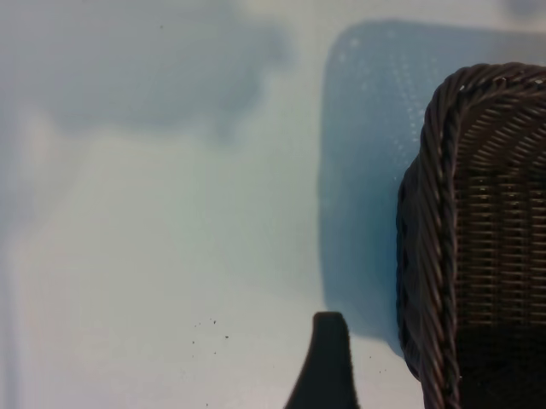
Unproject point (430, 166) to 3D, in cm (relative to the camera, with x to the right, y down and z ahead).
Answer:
(7.0, -1.2, 20.5)

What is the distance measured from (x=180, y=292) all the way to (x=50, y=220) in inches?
3.22

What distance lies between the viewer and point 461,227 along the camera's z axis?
28.0 centimetres

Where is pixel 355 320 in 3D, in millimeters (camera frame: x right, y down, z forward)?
(47, 79, 273)

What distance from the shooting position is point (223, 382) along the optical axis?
10.03 inches

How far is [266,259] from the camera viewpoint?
26.6cm

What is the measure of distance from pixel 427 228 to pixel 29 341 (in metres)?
0.213

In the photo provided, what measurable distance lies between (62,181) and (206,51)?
11.3 cm

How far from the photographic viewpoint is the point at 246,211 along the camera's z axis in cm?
26.6

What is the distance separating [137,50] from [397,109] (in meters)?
0.167

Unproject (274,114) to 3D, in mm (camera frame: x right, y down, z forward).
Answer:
(-3, -49, 275)

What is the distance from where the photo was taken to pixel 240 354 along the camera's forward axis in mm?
258

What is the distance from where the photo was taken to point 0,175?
243mm

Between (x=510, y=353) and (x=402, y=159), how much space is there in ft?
0.450

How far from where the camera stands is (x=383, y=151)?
0.287m

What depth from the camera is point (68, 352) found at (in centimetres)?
24.1

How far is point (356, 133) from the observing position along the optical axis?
0.933 ft
